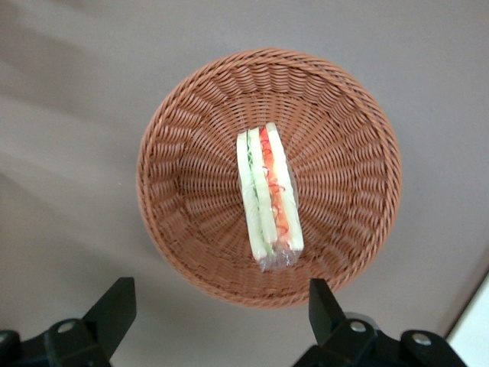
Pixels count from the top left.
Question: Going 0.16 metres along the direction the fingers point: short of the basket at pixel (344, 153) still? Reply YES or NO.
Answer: YES

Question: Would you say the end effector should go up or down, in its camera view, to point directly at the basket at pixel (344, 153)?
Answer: Up

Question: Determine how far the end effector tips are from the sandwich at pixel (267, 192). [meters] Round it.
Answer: 0.13 metres

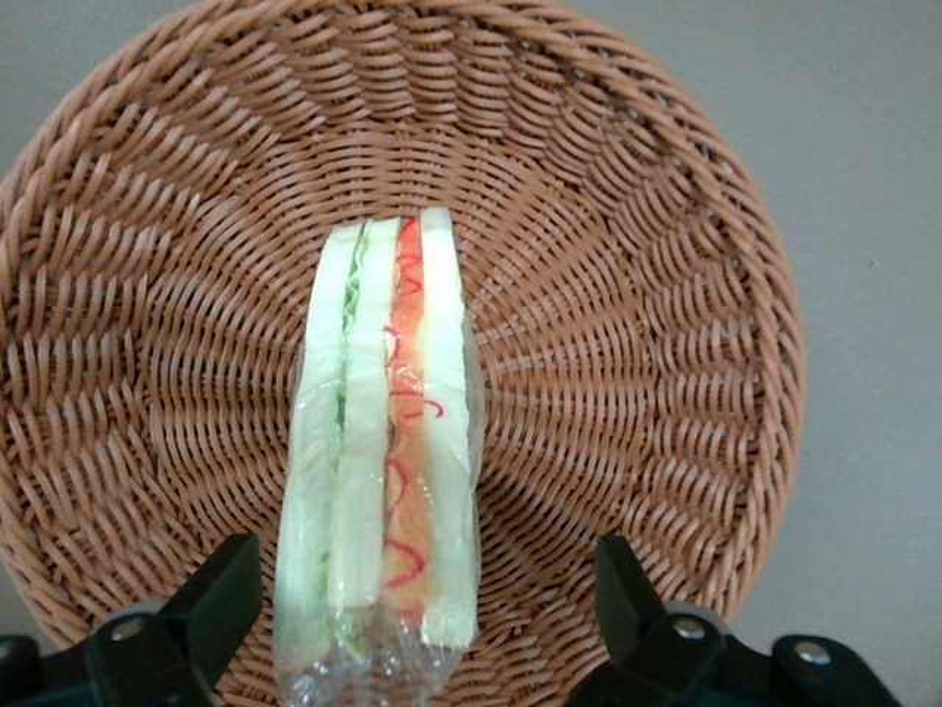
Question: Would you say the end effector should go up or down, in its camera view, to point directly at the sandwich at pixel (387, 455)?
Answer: Up

